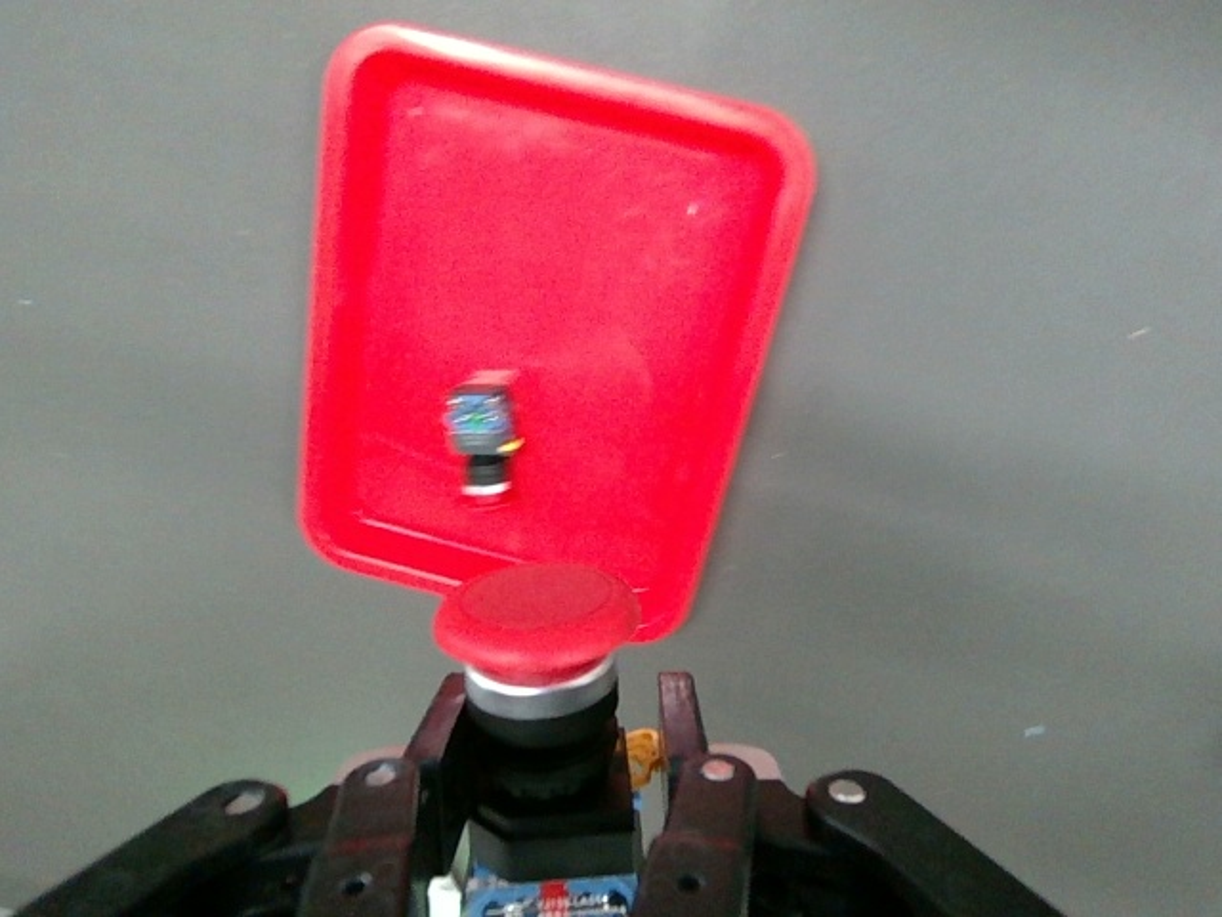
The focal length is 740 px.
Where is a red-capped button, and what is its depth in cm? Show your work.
Pixel: (531, 625)
Endpoints: (434, 624), (638, 624)
Apparent size = 638 - 434 = 204 px
Physical size ≈ 3.8 cm
Depth = focal length × physical size / apparent size = 740 × 3.8 / 204 = 13.8 cm
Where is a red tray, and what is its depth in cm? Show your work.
Pixel: (575, 228)
Endpoints: (314, 282), (755, 386)
Apparent size = √((755 - 314)² + (386 - 282)²) = 453 px
Physical size ≈ 26.8 cm
Depth = focal length × physical size / apparent size = 740 × 26.8 / 453 = 43.8 cm
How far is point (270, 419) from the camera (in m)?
0.496
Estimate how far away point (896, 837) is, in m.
0.098
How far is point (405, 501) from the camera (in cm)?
50.8
